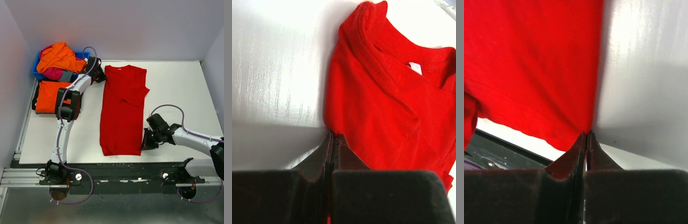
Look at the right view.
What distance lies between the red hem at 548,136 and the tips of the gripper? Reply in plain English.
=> The red hem at 548,136 lies roughly 44 millimetres from the fingertips.
